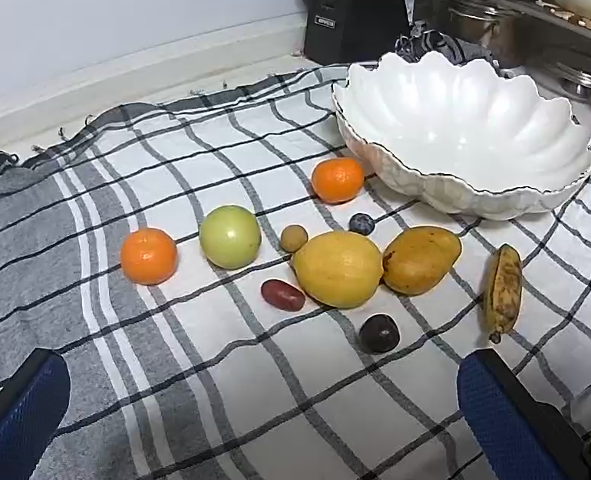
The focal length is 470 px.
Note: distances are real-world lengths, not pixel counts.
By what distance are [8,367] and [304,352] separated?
0.218 meters

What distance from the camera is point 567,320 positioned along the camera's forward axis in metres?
0.331

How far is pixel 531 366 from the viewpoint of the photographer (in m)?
0.302

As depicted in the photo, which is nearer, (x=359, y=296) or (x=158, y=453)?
(x=158, y=453)

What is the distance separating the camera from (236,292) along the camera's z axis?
0.358m

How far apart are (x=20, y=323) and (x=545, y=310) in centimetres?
41.5

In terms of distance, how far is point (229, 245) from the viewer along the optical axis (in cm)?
35.1

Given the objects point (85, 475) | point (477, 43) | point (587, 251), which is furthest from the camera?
point (477, 43)

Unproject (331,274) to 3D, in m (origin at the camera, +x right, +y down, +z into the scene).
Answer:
(0.025, 0.023, 0.319)

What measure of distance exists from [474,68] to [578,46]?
13.97 inches

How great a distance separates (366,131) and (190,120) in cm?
20.5

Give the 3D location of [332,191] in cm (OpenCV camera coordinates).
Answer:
(3.3, -4.3, 41.7)

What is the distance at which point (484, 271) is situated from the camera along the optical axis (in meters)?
0.372

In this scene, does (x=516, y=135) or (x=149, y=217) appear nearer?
(x=149, y=217)

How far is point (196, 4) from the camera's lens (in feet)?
1.969

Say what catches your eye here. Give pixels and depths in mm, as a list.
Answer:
- checked cloth (238, 464): 258 mm

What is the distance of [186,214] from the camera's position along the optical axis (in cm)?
42.7

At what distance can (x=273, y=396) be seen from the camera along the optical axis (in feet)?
0.961
